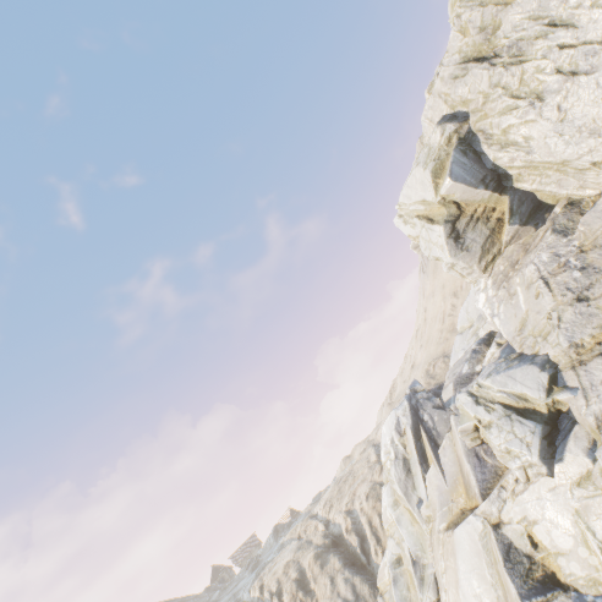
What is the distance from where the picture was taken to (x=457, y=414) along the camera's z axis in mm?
21458

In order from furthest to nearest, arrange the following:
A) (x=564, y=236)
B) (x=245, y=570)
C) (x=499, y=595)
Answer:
(x=245, y=570) → (x=564, y=236) → (x=499, y=595)

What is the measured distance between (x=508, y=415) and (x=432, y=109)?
18.6 metres

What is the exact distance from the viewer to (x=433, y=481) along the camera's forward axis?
2133 cm

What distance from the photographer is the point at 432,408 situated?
23.4 metres

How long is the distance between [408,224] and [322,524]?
105ft

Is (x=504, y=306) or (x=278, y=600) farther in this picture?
(x=278, y=600)

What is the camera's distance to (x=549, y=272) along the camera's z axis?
1788 cm

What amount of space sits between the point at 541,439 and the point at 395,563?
13.7m

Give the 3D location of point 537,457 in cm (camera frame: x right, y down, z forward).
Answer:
(942, 614, 1517)

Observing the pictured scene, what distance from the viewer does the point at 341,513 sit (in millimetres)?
38217

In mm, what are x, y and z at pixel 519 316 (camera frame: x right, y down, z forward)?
(11259, 751, 19397)

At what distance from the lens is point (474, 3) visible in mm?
19066

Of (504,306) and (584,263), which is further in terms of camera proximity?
(504,306)

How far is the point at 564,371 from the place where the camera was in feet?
51.4

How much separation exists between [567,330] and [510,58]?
13.3 m

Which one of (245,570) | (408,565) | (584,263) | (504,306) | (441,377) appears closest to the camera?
(584,263)

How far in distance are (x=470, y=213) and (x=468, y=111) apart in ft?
19.0

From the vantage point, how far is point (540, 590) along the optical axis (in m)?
14.0

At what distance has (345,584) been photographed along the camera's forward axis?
1084 inches

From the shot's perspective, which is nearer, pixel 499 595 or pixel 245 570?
pixel 499 595

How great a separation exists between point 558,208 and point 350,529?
94.2 ft

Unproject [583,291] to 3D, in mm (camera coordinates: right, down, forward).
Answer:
(12208, -419, 16078)
